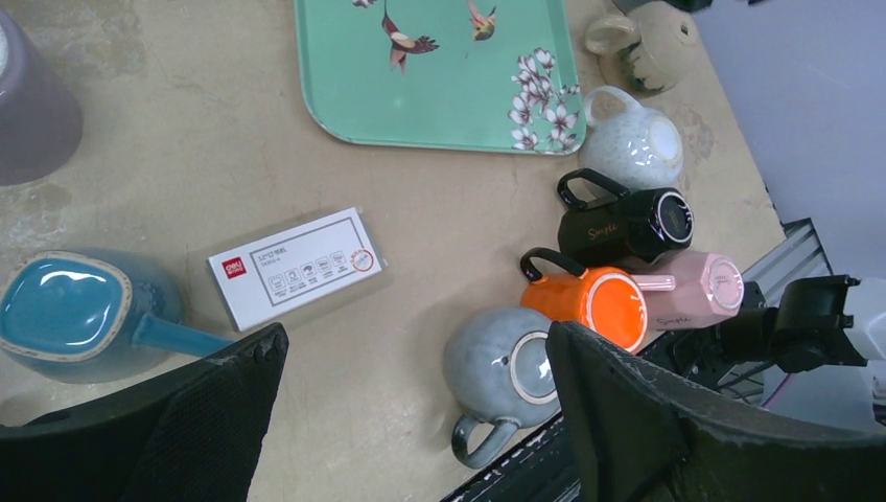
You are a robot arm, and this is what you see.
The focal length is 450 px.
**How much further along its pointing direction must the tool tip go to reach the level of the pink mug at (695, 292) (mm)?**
169 millimetres or so.

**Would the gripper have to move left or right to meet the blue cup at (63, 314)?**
Hmm, left.

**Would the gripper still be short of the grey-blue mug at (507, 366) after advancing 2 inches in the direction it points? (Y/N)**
Y

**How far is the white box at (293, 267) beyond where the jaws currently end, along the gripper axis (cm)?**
About 13.0 centimetres.

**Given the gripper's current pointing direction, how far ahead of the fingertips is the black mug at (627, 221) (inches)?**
The black mug at (627, 221): 8.5 inches.

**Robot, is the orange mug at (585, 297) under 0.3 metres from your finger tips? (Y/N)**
Y

